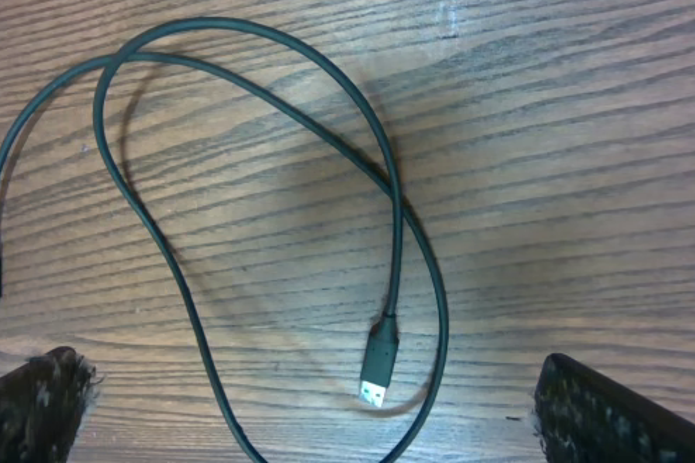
In this image, the depth of the small plug at (383, 342) is roughly 0.213 m.
The side offset from the fingertips to the small plug at (383, 342) works out to 0.030 m to the right.
